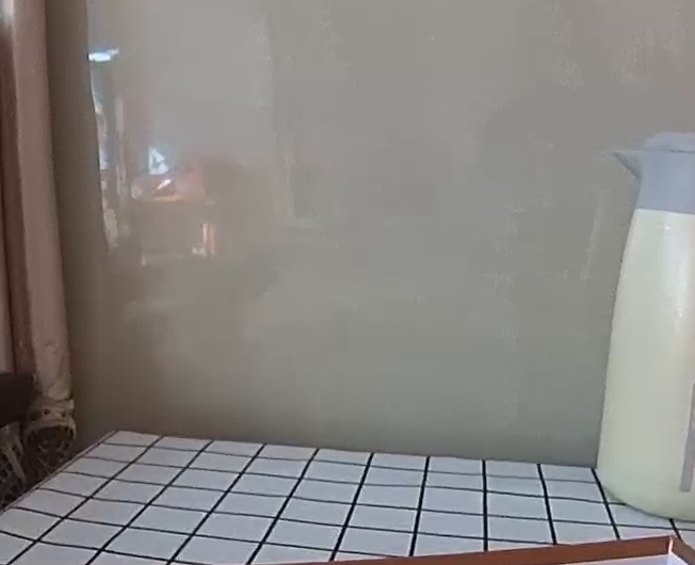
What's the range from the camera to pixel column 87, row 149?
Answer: 738 mm from the camera.
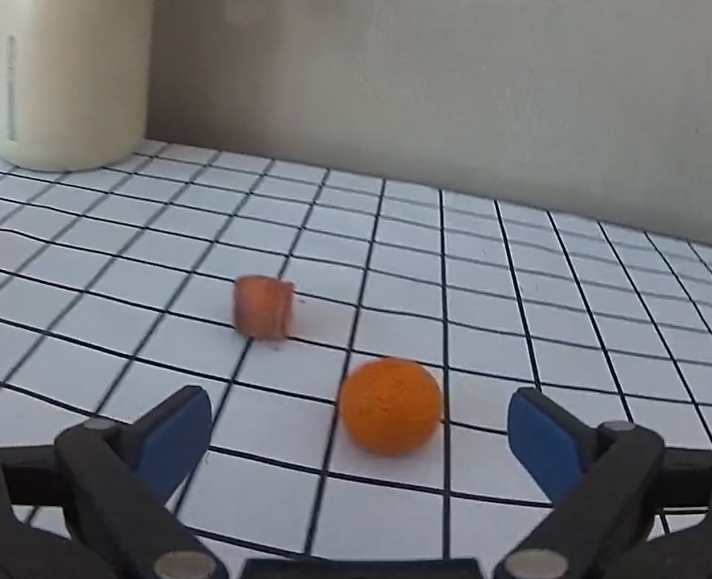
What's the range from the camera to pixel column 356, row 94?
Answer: 490 mm from the camera.
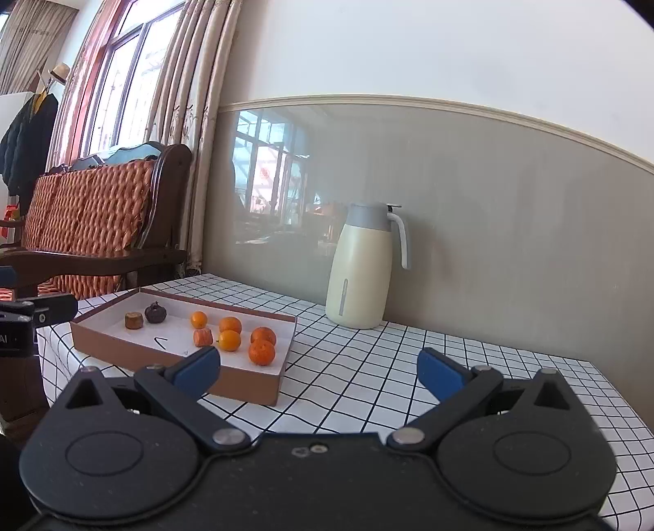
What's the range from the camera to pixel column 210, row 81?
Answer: 842 mm from the camera.
